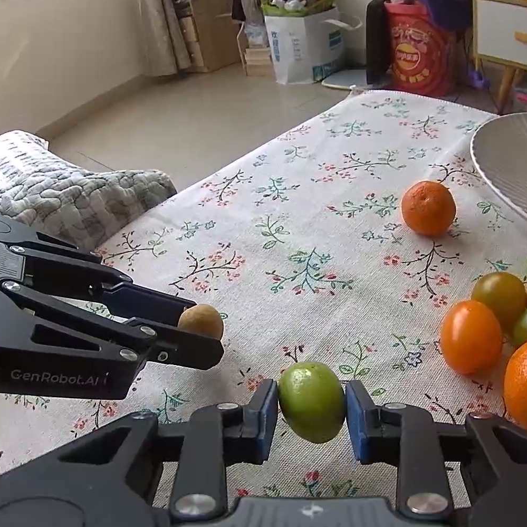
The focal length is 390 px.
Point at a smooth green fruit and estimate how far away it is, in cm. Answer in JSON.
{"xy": [312, 403], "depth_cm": 12.2}
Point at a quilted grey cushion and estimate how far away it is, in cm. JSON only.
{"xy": [66, 193], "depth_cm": 29.2}
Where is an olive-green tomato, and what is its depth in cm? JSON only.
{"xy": [499, 297], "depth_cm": 18.6}
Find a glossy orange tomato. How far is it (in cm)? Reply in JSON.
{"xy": [470, 336], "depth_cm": 17.2}
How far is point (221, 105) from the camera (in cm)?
142.6
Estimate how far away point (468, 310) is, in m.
0.178
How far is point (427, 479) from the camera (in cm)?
6.3
